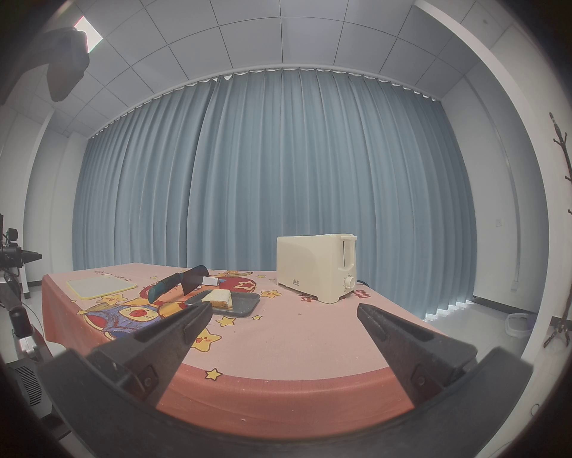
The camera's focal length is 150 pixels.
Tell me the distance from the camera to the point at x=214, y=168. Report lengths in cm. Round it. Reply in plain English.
That's 121 cm.
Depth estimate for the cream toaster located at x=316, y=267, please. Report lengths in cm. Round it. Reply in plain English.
It's 36 cm away.
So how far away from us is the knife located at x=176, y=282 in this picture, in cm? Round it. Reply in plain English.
31 cm, roughly.
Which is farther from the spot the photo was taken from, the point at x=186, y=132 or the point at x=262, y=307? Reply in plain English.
I'd go with the point at x=186, y=132.
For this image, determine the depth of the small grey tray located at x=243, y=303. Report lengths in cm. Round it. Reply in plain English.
Estimated at 32 cm.
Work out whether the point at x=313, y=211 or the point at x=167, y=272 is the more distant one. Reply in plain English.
The point at x=313, y=211 is deeper.
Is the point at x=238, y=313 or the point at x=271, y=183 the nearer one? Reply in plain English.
The point at x=238, y=313 sits closer.
